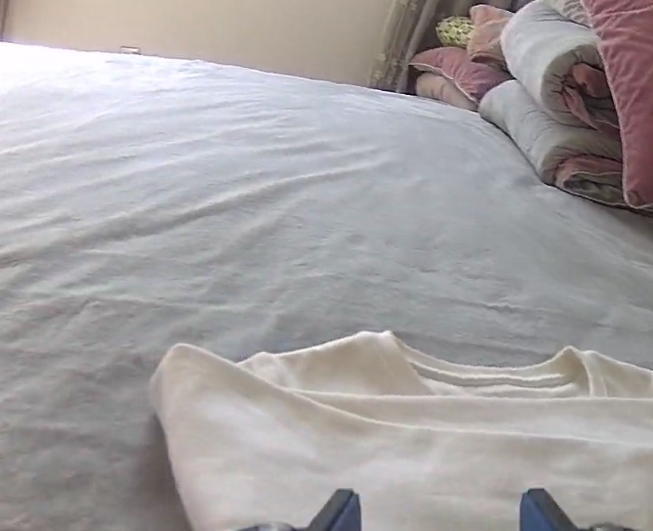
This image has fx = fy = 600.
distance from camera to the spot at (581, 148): 36.0 inches
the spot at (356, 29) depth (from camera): 90.7 inches
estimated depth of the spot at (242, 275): 16.3 inches
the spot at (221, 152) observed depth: 26.8 inches
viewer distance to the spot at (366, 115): 42.3 inches
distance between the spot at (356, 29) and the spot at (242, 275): 83.8 inches
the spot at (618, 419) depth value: 12.5 inches
